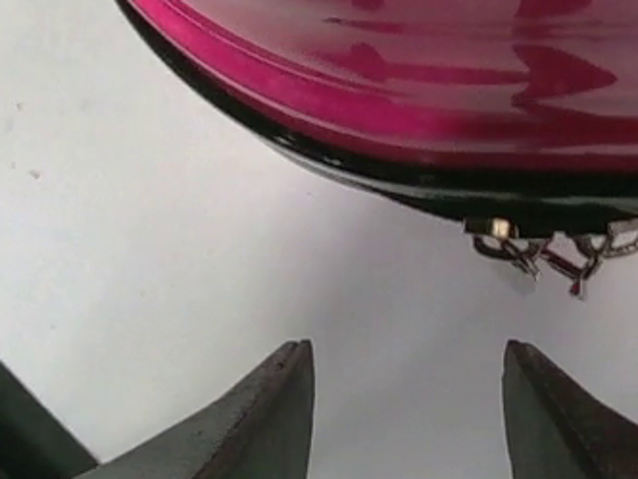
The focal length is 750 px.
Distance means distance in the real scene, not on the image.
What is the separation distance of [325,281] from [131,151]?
0.279 feet

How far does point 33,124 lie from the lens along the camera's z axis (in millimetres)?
288

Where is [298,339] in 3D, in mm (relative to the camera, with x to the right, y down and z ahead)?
(-7, 34, 261)

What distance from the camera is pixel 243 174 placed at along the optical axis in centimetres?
27.0

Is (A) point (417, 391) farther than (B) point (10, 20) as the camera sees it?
No

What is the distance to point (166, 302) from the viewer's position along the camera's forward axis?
0.272m

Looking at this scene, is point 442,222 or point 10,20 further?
point 10,20

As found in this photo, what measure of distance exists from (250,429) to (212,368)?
6.74 inches

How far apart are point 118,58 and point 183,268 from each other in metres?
0.080

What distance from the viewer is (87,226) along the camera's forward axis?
0.281 meters

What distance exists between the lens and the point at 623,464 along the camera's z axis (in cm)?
8.1

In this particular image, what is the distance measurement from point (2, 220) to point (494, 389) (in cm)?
18.7

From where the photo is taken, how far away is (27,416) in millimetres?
282

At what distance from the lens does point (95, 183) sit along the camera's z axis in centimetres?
28.1

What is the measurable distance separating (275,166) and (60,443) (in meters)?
0.126

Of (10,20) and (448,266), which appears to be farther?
(10,20)

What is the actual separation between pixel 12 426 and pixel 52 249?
6.6 centimetres

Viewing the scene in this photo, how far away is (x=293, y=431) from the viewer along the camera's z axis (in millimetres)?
126

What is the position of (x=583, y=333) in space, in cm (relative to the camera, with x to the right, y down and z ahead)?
(8.6, 3.0, 23.7)

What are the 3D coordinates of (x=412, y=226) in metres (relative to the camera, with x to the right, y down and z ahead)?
(0.031, -0.005, 0.253)

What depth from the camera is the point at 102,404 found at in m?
0.274
